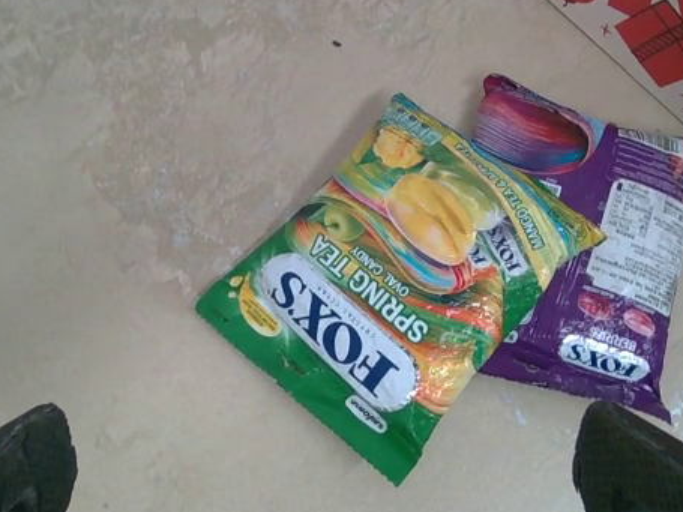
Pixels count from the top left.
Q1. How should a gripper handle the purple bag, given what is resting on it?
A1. Lift the overlapping green bag off first, then grip the purple one gently so its soft wrapper doesn't tear.

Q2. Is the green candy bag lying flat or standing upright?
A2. It is lying flat on the surface.

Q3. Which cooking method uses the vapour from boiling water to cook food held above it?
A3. Steaming

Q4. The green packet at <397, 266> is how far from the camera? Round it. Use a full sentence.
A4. The camera sees the green packet at <397, 266> at a depth of 28cm.

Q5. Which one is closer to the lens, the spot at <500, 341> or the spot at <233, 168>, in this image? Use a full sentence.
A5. Of the spot at <500, 341> and the spot at <233, 168>, the shallower in depth is the spot at <500, 341>.

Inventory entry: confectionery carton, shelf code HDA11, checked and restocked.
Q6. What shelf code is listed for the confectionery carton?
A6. HDA11

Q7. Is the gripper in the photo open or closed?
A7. The gripper is open, with its two dark fingertips wide apart.

